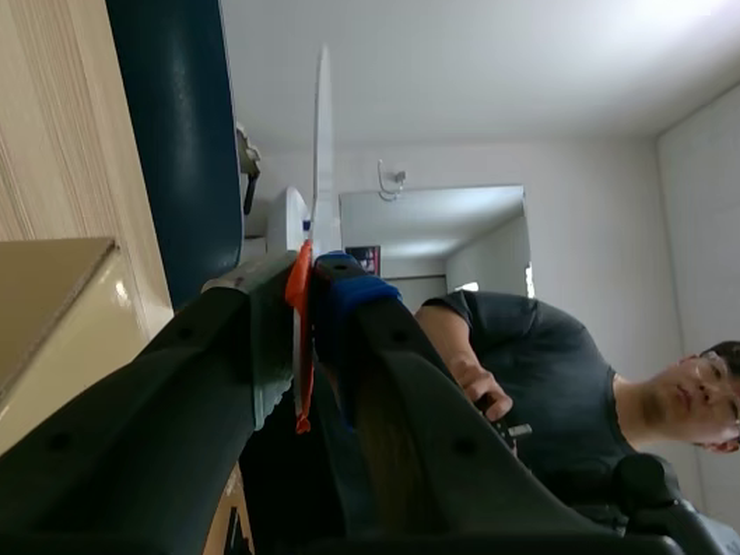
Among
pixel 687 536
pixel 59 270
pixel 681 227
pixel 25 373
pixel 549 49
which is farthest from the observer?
pixel 681 227

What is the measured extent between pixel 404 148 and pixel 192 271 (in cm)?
217.4

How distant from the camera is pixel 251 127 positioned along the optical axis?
7.761ft

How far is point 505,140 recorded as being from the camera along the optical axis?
2.603m

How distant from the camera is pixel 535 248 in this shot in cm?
259.0

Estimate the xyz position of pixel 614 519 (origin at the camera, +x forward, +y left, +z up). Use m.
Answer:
(0.903, -0.398, -0.394)

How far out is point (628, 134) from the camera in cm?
259.1

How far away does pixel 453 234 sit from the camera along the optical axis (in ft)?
9.934

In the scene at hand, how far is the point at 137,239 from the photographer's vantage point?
1.572 feet

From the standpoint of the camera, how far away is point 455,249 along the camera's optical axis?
3201mm

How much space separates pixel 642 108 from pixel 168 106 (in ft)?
7.654

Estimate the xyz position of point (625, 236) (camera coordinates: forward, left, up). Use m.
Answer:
(2.581, -1.204, 0.192)

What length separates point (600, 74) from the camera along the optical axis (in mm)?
2039

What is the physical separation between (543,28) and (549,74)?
1.014 ft

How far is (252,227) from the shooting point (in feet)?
8.437

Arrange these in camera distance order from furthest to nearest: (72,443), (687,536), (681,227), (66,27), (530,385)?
(681,227) > (530,385) > (687,536) > (66,27) > (72,443)

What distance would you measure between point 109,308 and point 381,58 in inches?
73.07

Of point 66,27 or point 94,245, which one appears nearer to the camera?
point 94,245

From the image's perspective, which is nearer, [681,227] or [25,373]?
[25,373]

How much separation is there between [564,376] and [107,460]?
1.045 m

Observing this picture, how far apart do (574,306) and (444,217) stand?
0.777 metres

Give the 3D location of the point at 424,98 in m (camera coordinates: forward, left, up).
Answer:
(2.173, -0.218, 0.718)

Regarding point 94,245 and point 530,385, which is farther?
point 530,385
